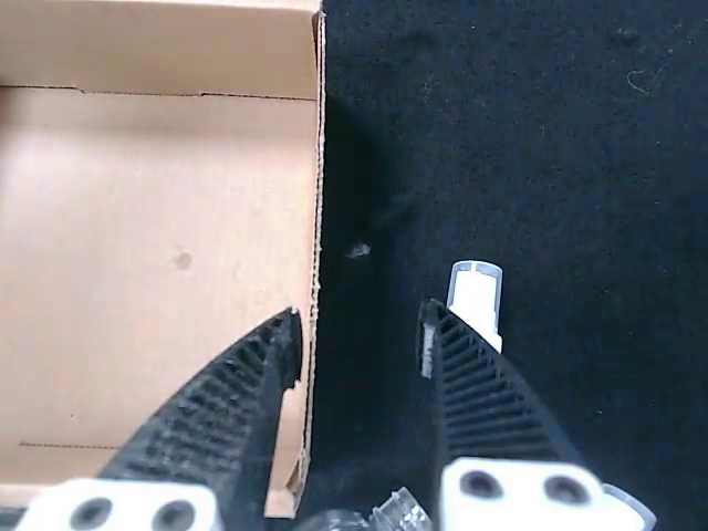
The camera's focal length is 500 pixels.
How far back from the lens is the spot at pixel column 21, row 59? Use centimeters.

18.6 centimeters

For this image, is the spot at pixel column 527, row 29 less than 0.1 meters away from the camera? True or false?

false

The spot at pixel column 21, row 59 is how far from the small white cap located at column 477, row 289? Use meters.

0.187 meters

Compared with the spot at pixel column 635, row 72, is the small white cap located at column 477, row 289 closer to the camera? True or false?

true

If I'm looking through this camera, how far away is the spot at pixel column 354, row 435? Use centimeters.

17.2 centimeters

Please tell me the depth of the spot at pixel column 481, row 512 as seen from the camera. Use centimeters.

7.4 centimeters

